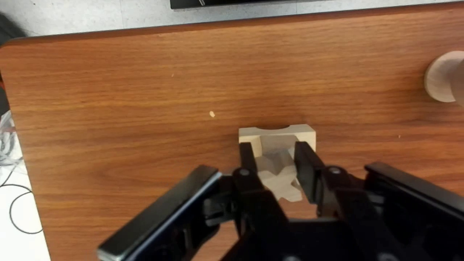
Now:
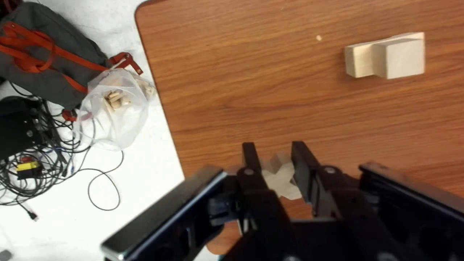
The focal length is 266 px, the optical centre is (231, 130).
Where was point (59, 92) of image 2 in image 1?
out of view
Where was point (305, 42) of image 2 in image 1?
[196, 116]
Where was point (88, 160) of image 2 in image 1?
[15, 176]
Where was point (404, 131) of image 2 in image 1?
hidden
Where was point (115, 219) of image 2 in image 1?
[37, 246]
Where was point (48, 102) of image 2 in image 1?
out of view
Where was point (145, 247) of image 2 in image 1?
on the gripper
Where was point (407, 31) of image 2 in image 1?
[307, 122]
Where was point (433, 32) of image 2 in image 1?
[334, 127]
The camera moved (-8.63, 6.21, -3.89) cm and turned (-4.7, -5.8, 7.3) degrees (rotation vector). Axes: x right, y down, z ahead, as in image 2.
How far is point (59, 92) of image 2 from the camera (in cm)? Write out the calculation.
In image 1: out of view, so can't triangulate
Depth: about 101.7 cm
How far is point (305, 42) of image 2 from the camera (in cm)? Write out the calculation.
In image 1: (196, 116)
Lens distortion: small
Corrected for the turn = (196, 116) rotated by (4.7, 5.8, -7.3) degrees = (220, 97)
Shift in x = 220 - 305 = -85 px
Pixels from centre = 220 - 231 = -11 px
Depth = (focal length * move right - pixels from centre * move ahead) / shift = (266 * (-8.63) - (-11) * (-3.89)) / (-85) = (-2295.58 - 42.79) / (-85) = -2338.37 / (-85) = 27.5 cm
